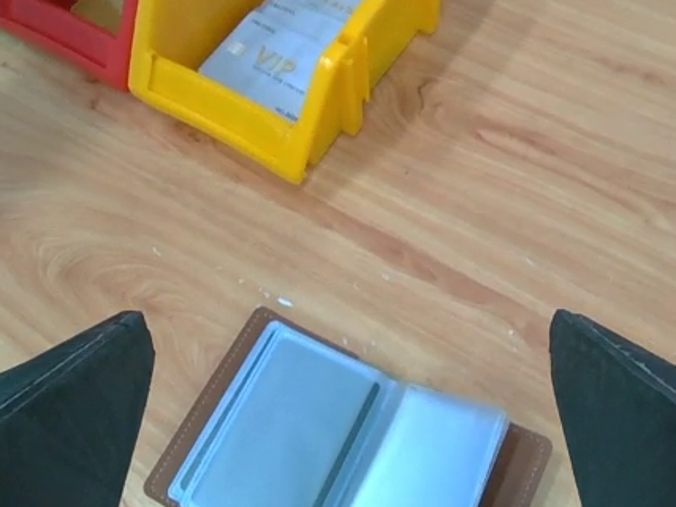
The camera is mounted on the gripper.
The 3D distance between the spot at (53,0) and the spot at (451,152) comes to 28.1 cm.
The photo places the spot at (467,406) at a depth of 29.4 cm.
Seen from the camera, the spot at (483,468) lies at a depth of 27.2 cm.
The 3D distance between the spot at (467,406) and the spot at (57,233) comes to 24.6 cm.
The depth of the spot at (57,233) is 38.6 cm.
